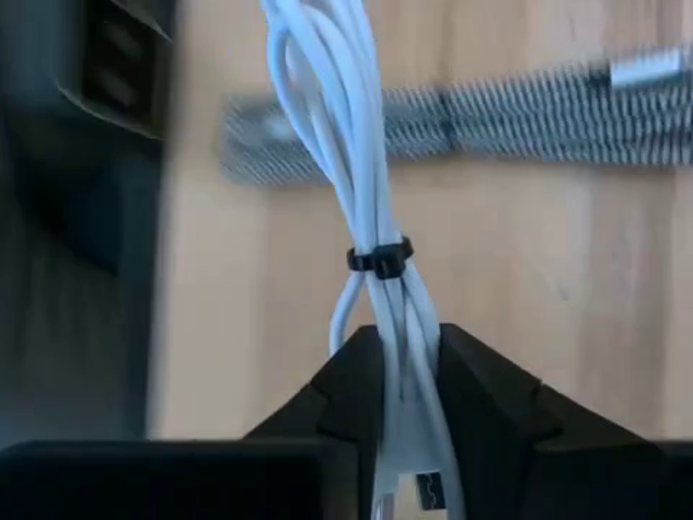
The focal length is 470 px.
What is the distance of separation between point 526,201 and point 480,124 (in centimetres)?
2.9

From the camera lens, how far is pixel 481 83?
0.515ft

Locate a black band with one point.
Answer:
(389, 262)

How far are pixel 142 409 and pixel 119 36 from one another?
0.476 feet

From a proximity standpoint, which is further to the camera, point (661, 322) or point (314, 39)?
point (661, 322)

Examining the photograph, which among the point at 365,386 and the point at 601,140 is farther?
the point at 601,140

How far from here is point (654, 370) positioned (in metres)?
0.138

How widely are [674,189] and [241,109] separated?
0.148 m

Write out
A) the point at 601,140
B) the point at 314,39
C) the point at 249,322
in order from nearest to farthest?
the point at 314,39 < the point at 601,140 < the point at 249,322

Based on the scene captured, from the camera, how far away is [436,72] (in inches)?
6.38

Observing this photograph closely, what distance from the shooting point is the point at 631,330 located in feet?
0.460

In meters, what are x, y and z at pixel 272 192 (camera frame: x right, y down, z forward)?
(-0.028, -0.026, 0.181)

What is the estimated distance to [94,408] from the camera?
486 millimetres

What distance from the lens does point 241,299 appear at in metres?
0.183

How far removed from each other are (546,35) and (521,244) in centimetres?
7.0

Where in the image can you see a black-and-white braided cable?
[474,122]

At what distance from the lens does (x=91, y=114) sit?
0.517ft

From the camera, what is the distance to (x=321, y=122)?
0.102 metres

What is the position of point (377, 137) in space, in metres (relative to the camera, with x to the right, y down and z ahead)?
(0.007, -0.027, 0.102)
